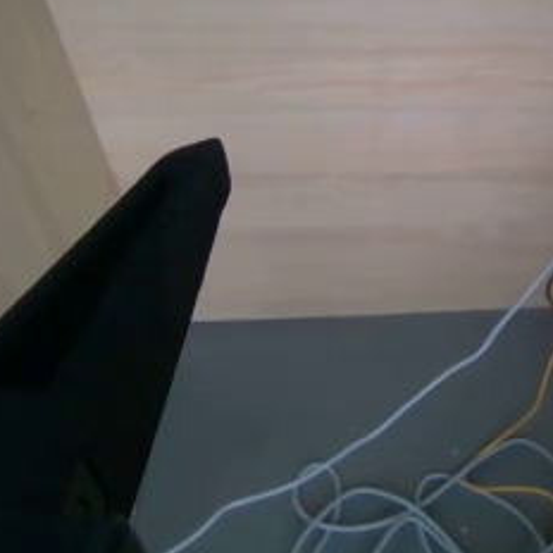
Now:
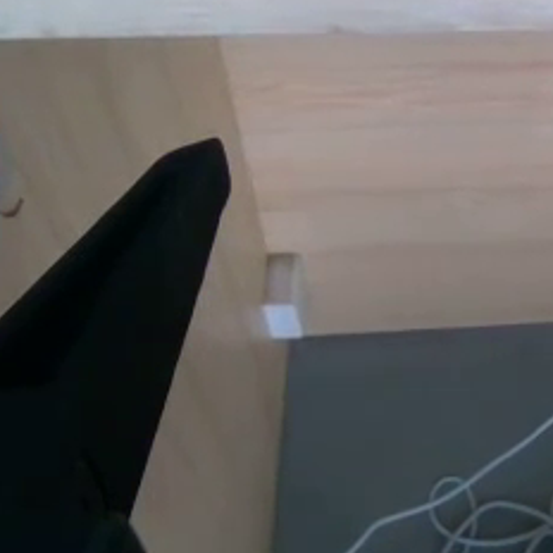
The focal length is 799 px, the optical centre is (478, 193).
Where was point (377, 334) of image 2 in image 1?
[262, 320]
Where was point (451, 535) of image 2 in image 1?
[312, 520]
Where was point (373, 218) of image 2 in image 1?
[236, 202]
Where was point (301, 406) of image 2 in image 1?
[178, 388]
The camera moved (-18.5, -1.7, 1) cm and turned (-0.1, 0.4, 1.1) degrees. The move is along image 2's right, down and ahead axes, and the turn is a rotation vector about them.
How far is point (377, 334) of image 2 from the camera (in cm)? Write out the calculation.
Match in image 1: (262, 320)
Lens distortion: small
With the camera's turn undone = (262, 320) rotated by (0.1, -0.4, -1.1) degrees = (259, 323)
Shift in x = 259 - 377 = -118 px
Pixels from centre = 259 - 478 = -219 px
Depth = (focal length · move right - pixels from centre · move ahead) / shift = (799 · (-18.5) - (-219) · 1) / (-118) = (-14781.5 - (-219)) / (-118) = -14562.5 / (-118) = 123.4 cm
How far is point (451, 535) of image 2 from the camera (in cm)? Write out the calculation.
Match in image 1: (312, 520)
Lens distortion: small
With the camera's turn undone = (312, 520) rotated by (0.1, -0.4, -1.1) degrees = (313, 522)
Shift in x = 313 - 451 = -138 px
Pixels from centre = 313 - 478 = -165 px
Depth = (focal length · move right - pixels from centre · move ahead) / shift = (799 · (-18.5) - (-165) · 1) / (-138) = (-14781.5 - (-165)) / (-138) = -14616.5 / (-138) = 105.9 cm
